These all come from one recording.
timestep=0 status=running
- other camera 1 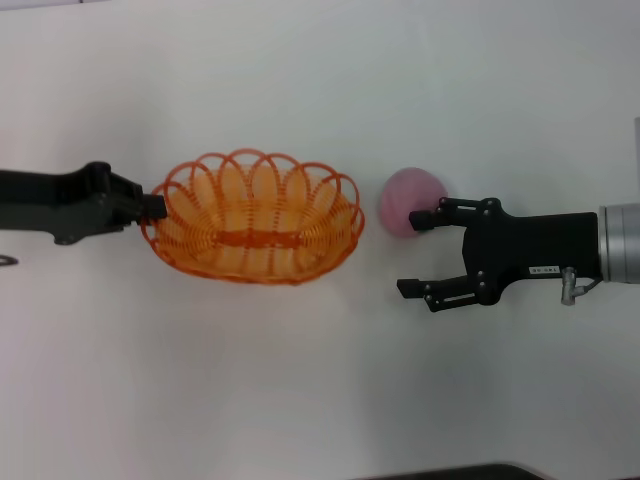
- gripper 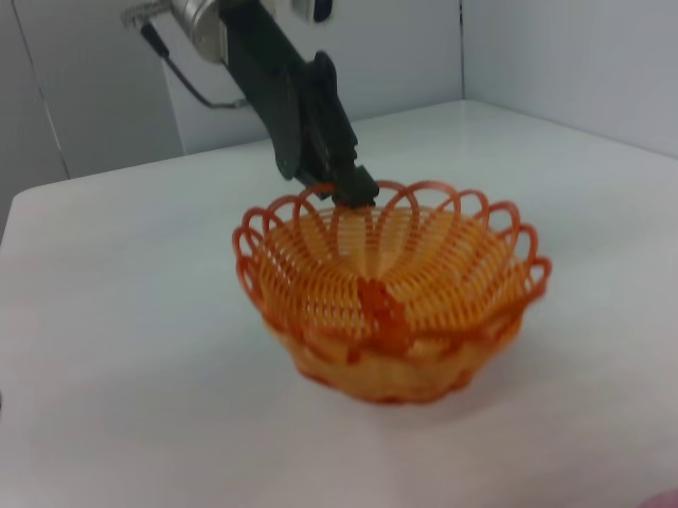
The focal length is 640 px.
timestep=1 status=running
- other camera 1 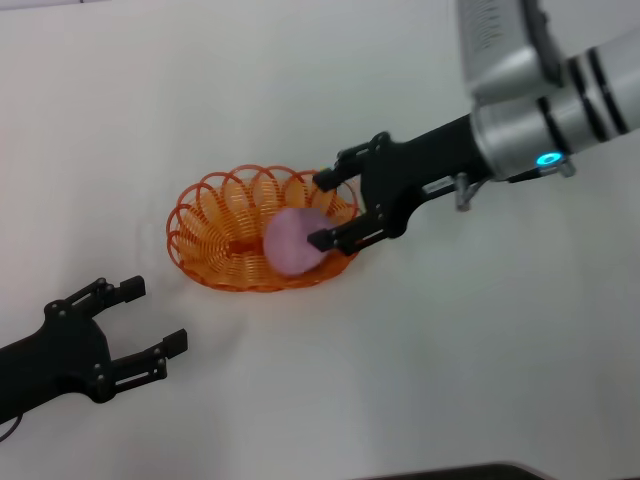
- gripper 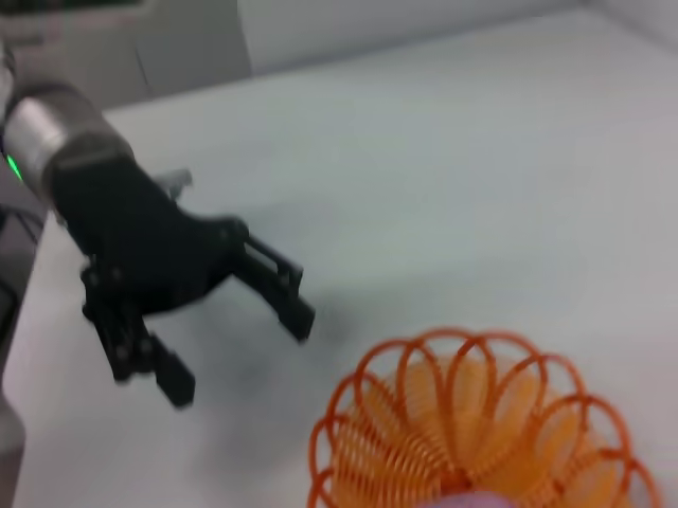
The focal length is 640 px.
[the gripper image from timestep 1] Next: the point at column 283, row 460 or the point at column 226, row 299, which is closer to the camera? The point at column 283, row 460 is closest.
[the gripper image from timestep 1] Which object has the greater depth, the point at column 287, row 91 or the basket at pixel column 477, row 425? Probably the point at column 287, row 91.
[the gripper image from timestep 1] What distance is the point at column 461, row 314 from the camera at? Roughly 38.0 centimeters from the viewpoint.
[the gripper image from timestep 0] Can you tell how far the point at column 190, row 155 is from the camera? Close to 83.3 centimeters.
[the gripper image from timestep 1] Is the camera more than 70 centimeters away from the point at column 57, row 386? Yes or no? No.
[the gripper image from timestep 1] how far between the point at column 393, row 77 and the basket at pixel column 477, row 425 Roughly 46.1 centimeters.
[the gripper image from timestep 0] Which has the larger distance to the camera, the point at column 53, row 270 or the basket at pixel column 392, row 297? The point at column 53, row 270 is further.
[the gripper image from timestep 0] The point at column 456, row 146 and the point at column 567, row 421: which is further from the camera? Looks like the point at column 456, row 146.
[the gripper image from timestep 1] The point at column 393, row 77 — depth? Around 67.6 centimeters.
